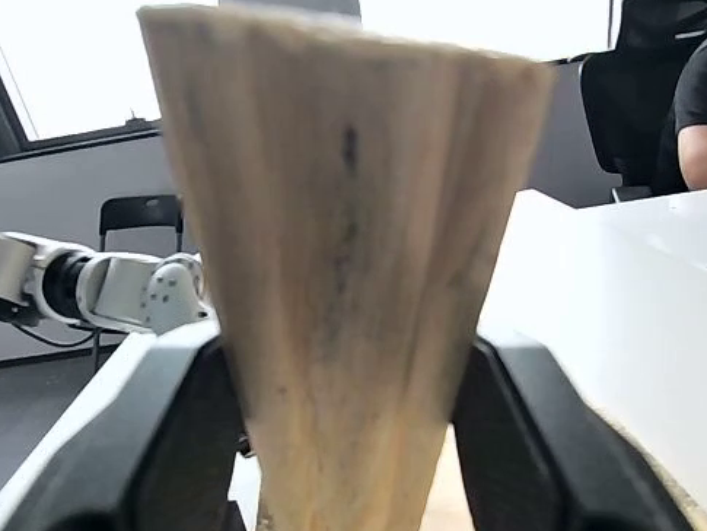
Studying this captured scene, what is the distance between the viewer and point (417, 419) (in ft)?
0.265

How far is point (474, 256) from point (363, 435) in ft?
0.129

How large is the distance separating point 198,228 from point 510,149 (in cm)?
4.6

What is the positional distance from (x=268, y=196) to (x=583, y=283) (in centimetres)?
54.9

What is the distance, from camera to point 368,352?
73 mm

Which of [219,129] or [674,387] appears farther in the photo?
[674,387]

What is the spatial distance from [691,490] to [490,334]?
11.00 inches

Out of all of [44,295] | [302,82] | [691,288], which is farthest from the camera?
[691,288]

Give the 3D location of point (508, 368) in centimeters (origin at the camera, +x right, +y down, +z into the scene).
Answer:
(2.4, 1.6, 6.7)

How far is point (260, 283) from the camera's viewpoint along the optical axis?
67 millimetres

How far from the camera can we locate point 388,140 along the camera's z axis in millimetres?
61

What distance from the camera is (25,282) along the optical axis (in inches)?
13.46

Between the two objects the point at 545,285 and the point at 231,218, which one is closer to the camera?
the point at 231,218

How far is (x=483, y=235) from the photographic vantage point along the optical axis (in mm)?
69

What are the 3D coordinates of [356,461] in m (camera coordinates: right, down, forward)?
(0.001, 0.039, 0.085)

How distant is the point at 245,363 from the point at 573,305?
1.596 feet

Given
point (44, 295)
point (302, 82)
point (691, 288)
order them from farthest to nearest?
point (691, 288), point (44, 295), point (302, 82)

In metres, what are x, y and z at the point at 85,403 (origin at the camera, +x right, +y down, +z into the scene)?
(-0.274, 0.140, 0.428)

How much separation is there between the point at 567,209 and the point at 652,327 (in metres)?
0.418

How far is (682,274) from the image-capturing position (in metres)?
0.524

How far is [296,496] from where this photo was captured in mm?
90

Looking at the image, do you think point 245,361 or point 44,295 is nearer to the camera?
point 245,361

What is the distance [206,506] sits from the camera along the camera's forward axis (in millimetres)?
66
